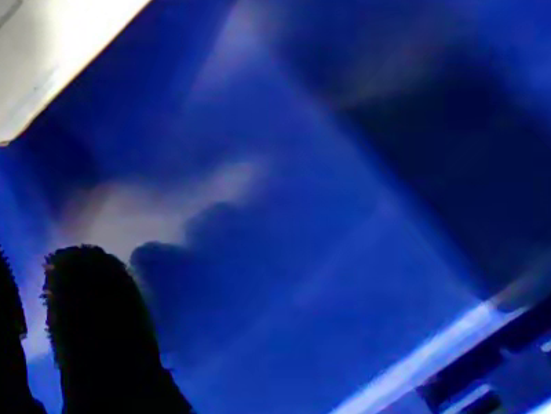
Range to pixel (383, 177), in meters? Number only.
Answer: 0.154
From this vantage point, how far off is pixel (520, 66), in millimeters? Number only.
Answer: 140
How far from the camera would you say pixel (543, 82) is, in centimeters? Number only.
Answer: 13.8
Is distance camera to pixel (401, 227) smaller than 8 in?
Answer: Yep
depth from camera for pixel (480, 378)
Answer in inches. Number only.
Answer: 6.0
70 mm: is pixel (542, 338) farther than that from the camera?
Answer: Yep
